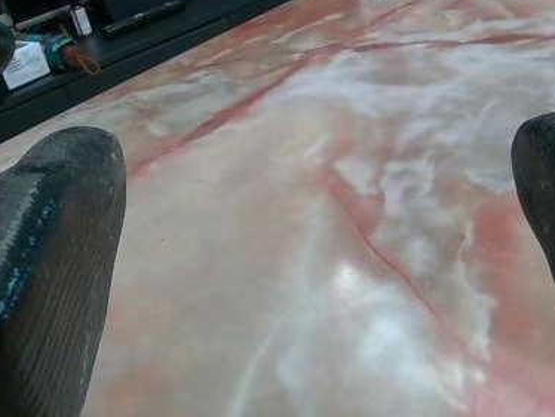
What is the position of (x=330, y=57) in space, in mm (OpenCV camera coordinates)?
(37, -111, 433)

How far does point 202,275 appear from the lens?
0.239m

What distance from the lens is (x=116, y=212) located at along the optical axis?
95 millimetres

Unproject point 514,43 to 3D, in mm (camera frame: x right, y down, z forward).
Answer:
(150, -106, 381)

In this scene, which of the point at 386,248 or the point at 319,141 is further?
the point at 319,141

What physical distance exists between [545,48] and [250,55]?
22.0cm

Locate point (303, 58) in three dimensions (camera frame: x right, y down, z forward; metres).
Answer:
(0.018, -0.112, 0.442)

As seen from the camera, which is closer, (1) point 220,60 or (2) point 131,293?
(2) point 131,293

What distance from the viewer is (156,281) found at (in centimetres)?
24.2

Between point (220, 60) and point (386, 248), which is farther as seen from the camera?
point (220, 60)

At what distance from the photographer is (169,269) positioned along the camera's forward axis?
0.247 m

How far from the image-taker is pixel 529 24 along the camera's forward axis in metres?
0.403

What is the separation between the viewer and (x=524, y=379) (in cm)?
17.0

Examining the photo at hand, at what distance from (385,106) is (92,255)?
0.282 metres

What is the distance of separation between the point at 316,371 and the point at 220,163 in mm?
159

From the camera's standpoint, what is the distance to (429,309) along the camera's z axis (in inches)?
7.85

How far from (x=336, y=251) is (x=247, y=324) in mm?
48

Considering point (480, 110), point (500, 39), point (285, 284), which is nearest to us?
point (285, 284)

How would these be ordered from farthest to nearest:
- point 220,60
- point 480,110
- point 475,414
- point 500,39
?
1. point 220,60
2. point 500,39
3. point 480,110
4. point 475,414

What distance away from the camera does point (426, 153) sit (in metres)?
0.284

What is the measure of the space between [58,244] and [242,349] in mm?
141

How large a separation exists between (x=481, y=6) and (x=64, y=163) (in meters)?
0.448

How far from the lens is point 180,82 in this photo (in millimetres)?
459
